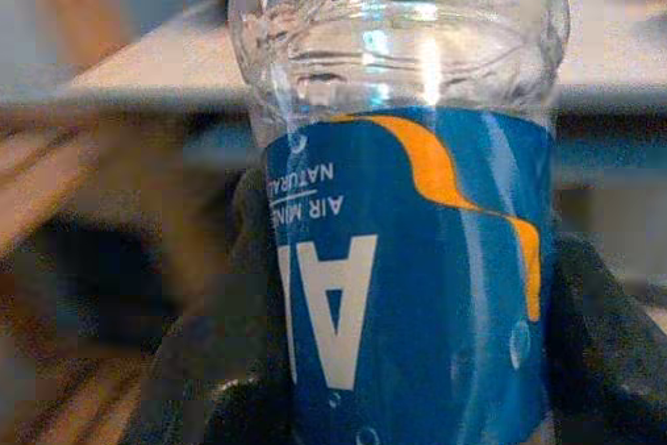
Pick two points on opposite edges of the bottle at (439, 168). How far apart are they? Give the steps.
True size ≈ 3.5 cm
Edge pixels: (267, 168), (549, 168)
Apparent size = 549 - 267 = 282 px
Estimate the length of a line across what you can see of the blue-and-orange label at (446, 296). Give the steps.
True size ≈ 3.1 cm
Edge pixels: (286, 296), (545, 296)
Apparent size = 545 - 286 = 259 px
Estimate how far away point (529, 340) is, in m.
0.062
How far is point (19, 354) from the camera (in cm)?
85.0
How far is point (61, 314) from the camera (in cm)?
88.1
